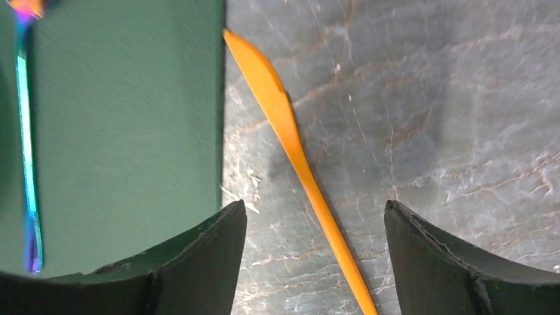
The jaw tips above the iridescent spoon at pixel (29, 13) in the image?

no

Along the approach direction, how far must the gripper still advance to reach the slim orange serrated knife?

5.0 cm

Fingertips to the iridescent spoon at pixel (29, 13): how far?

15.6 cm

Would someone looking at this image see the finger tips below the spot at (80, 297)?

no

